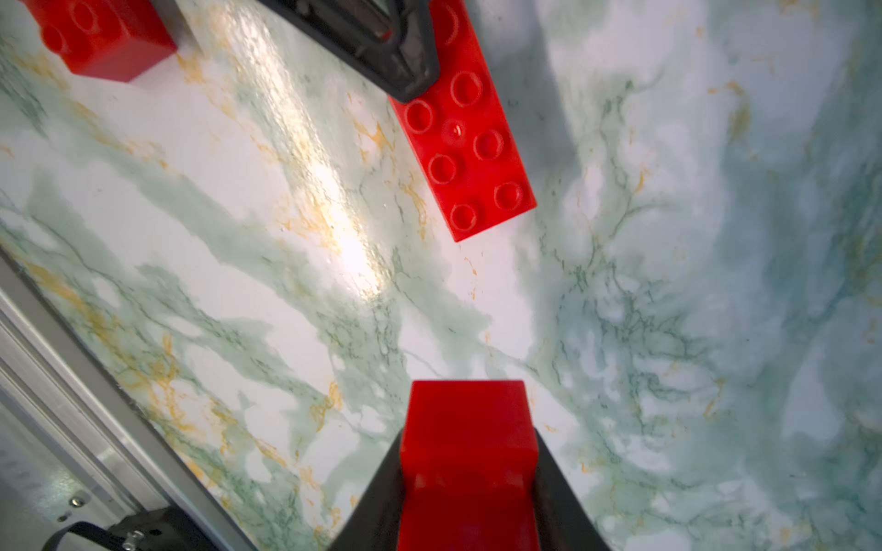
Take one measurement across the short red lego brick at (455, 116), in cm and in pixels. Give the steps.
Physical span ≈ 2.9 cm
Edges: (406, 134), (499, 101)
Span in pixels = √((499 − 406)² + (134 − 101)²) = 99 px
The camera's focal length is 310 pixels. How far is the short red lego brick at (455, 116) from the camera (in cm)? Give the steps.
Distance = focal length × physical span ÷ span in pixels = 310 × 2.9 ÷ 99 = 9.1 cm
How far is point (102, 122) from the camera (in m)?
0.141
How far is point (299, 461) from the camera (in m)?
0.209
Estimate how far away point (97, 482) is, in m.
0.220
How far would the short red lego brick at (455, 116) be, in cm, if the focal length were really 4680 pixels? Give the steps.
Distance = focal length × physical span ÷ span in pixels = 4680 × 2.9 ÷ 99 = 137.1 cm
